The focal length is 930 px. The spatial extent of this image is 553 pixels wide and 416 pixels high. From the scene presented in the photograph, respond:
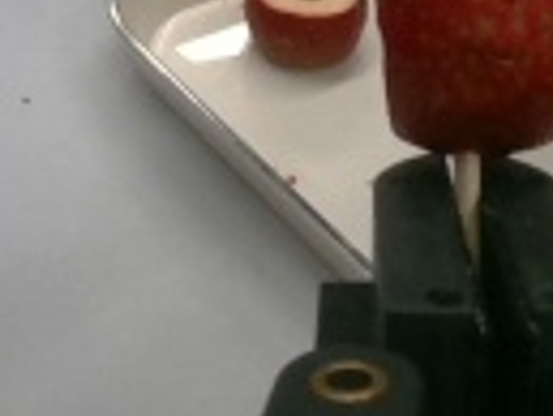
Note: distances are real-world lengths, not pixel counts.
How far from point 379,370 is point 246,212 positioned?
0.126 meters

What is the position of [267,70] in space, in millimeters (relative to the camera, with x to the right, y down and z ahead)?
(-2, -33, 224)

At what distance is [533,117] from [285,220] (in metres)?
0.107

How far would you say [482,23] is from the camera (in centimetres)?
8.7

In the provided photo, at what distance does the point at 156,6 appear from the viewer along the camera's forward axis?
0.756ft

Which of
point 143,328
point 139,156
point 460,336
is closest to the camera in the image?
point 460,336

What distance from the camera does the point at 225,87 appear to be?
0.219 m

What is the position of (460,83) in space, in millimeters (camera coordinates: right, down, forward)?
(18, -12, 89)

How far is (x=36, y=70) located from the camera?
22.2 cm

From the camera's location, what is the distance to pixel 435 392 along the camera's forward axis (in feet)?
0.252

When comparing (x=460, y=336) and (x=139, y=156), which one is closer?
(x=460, y=336)

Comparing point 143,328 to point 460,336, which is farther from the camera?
point 143,328

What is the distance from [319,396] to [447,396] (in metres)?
0.014

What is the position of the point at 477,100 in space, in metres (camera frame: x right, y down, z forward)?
(0.020, -0.010, 0.090)

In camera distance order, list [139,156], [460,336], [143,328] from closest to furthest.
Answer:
[460,336], [143,328], [139,156]

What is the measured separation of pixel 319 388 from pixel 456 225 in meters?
0.026

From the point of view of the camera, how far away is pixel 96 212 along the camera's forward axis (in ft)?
0.634

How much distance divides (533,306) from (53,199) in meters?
0.138

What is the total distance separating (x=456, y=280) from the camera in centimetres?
8.0

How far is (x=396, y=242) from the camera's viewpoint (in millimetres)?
87

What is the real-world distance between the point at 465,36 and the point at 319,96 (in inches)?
5.22

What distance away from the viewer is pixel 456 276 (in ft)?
0.264
